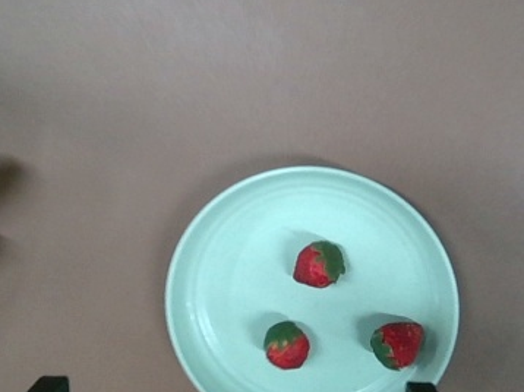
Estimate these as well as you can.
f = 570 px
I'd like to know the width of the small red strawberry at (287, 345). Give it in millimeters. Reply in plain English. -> Side to side, the width of the small red strawberry at (287, 345) is about 30 mm.
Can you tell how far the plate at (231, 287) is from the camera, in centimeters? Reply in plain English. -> The camera sees the plate at (231, 287) at a depth of 41.1 cm.
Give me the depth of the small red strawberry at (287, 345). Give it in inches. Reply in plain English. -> Relative to the camera, the small red strawberry at (287, 345) sits at a depth of 15.3 in.
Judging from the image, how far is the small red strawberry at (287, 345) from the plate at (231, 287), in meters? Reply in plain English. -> The small red strawberry at (287, 345) and the plate at (231, 287) sit about 0.058 m from each other.
